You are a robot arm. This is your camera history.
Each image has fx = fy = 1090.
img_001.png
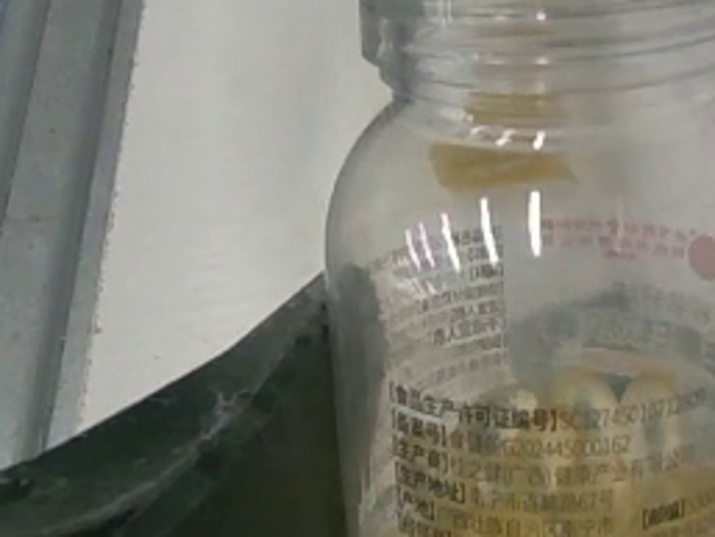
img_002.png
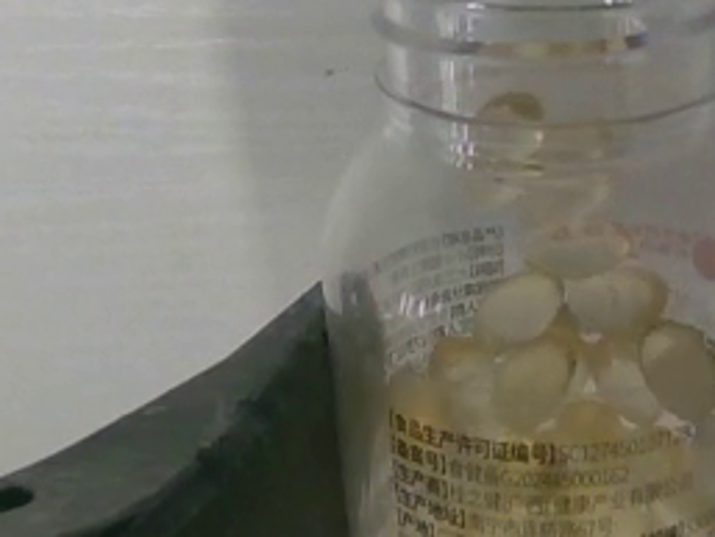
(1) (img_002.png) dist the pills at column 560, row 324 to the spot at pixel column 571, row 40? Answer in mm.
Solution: Just about 27 millimetres.
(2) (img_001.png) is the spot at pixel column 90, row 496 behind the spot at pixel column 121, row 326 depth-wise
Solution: no
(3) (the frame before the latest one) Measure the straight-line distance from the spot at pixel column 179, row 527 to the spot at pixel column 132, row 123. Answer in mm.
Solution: Roughly 335 millimetres in a straight line.
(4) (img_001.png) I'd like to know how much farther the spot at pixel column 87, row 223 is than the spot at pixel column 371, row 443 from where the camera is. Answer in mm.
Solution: My estimate is 275 millimetres.
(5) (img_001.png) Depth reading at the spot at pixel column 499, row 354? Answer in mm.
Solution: Roughly 101 millimetres from the viewpoint.
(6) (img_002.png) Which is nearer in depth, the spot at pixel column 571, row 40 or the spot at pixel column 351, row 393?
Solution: The spot at pixel column 571, row 40.
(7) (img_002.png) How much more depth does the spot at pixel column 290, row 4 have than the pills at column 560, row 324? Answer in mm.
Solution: It's 55 millimetres farther away.
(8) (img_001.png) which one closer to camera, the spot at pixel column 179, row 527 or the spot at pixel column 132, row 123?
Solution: the spot at pixel column 179, row 527
